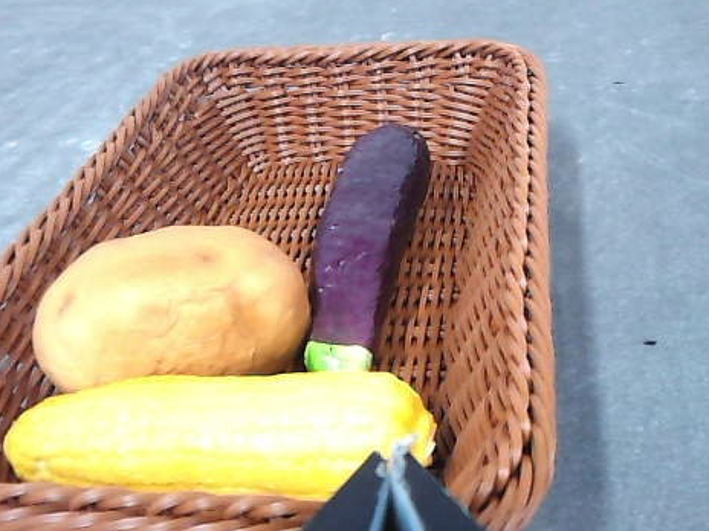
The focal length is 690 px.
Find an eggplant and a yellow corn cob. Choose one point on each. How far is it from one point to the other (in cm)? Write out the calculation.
Eggplant: pixel (378, 194), depth ≈ 29.3 cm
Yellow corn cob: pixel (286, 434), depth ≈ 19.9 cm
Offset in the image plane ≈ 9.2 cm
Depth offset = 29.3 − 19.9 = 9.4 cm
Straight-line distance = √(offset in the image plane² + depth offset²) = √(9.2² + 9.4²) = 13.2 cm
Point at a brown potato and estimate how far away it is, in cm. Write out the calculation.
Pixel: (205, 301)
Opposite edges: (37, 315), (306, 292)
Apparent size = √((306 − 37)² + (315 − 292)²) = 270 px
Real size ≈ 8.8 cm
Distance = focal length × real size ÷ apparent size = 690 × 8.8 ÷ 270 = 22.5 cm
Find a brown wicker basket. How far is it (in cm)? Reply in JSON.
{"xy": [236, 141], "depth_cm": 38.2}
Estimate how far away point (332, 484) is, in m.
0.194
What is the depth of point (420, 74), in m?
0.358
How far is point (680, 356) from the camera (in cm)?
27.4
